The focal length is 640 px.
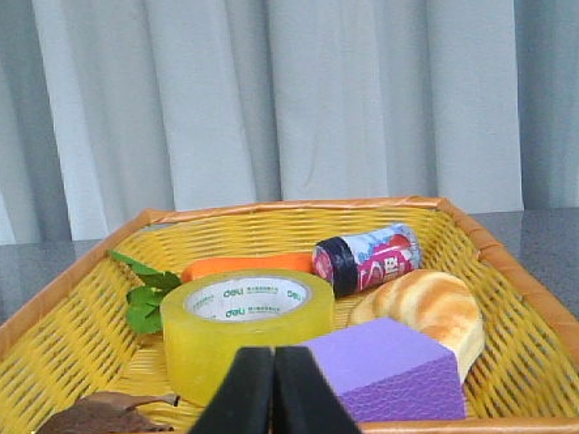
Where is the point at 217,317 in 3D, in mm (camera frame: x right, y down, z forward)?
(-49, 68, 434)

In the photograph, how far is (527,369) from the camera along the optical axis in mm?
311

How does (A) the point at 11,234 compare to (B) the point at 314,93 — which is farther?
(A) the point at 11,234

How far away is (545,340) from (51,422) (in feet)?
0.773

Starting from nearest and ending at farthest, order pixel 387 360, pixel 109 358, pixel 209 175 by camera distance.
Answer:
1. pixel 387 360
2. pixel 109 358
3. pixel 209 175

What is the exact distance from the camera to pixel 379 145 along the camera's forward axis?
709 mm

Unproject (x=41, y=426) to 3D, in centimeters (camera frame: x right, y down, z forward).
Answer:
(-12.1, 10.2, 31.1)

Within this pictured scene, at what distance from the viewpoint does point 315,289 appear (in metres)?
0.408

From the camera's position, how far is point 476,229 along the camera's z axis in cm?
47.4

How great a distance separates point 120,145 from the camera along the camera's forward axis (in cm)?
74.6

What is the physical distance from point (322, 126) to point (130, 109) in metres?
0.219

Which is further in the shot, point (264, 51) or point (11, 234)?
point (11, 234)

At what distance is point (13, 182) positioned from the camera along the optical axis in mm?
757

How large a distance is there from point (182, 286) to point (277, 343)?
0.317 feet

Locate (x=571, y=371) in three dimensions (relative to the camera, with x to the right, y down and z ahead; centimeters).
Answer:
(11.8, 6.5, 27.2)

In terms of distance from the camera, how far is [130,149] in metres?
0.747

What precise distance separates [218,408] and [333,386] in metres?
0.176

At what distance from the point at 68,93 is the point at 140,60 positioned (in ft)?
0.288

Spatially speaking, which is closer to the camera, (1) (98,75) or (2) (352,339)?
(2) (352,339)

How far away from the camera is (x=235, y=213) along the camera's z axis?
0.582 metres

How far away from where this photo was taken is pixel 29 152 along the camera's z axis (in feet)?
2.495

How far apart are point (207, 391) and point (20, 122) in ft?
1.679

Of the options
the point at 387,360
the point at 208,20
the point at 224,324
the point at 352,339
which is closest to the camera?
the point at 387,360
